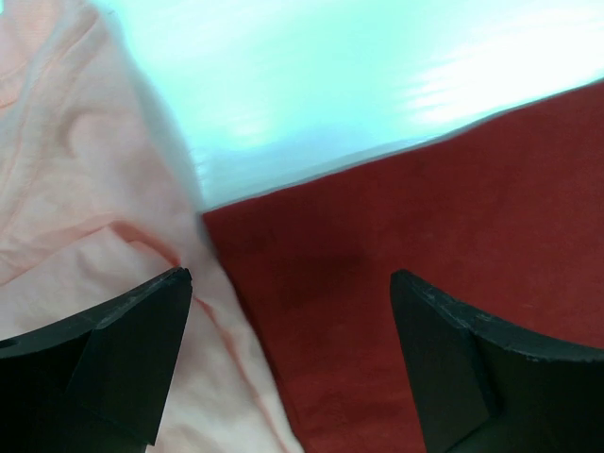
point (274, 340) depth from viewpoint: 17.6 cm
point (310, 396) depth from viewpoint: 18.6 cm
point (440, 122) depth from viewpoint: 15.3 cm
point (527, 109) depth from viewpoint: 14.9 cm
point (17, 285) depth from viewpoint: 13.6 cm
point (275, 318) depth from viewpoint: 17.3 cm
